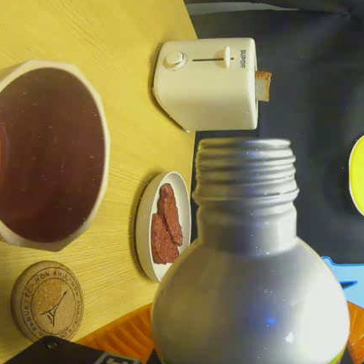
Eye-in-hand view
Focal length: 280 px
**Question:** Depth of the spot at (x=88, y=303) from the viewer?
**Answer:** 24.5 cm.

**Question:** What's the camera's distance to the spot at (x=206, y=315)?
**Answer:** 6.9 cm.

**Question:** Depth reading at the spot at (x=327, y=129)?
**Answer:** 71.4 cm.

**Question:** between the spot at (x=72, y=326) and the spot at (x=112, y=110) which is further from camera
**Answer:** The spot at (x=112, y=110).

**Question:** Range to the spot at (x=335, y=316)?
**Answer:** 6.7 cm.

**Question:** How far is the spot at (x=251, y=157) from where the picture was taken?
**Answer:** 7.4 cm.

